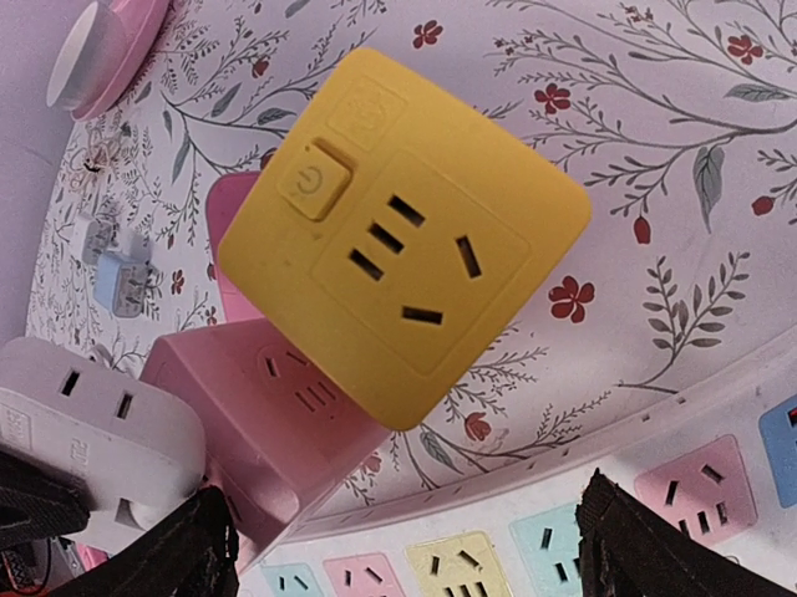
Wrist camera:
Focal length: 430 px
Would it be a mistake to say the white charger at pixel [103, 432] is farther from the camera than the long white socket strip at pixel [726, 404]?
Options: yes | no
yes
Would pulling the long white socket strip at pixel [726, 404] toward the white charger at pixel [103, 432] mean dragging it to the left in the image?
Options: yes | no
yes
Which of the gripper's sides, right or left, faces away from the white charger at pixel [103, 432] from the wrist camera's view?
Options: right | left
right
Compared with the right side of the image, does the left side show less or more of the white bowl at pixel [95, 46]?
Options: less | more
more
